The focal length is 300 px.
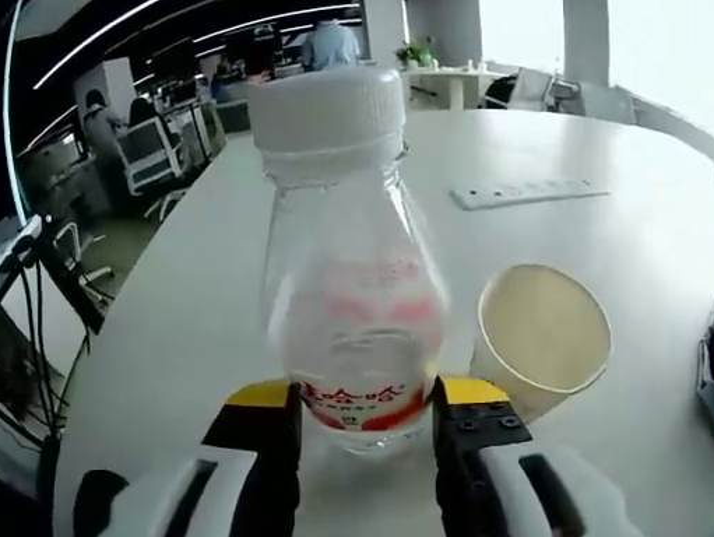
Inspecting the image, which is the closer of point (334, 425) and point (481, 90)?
point (334, 425)

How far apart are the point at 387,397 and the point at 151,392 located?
215 mm

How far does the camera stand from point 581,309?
0.115m

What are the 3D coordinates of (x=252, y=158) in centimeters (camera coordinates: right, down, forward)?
(-23.5, -24.3, 60.0)

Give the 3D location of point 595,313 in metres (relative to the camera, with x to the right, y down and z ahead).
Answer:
(0.114, 0.023, 0.106)

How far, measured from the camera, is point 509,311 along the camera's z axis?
13.9cm

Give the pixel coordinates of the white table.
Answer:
[552,260]

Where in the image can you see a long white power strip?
(528,193)

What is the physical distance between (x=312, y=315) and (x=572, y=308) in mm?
131

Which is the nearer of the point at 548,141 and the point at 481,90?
the point at 548,141

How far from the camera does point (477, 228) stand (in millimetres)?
305

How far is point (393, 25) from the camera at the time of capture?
397.1 centimetres

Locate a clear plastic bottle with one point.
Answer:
[348,288]

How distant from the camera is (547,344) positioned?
0.436ft

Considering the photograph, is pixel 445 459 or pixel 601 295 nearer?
pixel 445 459

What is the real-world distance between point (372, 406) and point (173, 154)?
250.7 centimetres

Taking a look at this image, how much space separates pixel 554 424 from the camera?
0.455 ft

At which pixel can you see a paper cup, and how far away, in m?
(542, 339), 0.134 m

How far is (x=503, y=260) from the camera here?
0.261m

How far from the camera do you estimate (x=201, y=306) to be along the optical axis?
25.7 centimetres

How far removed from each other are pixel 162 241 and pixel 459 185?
0.438m
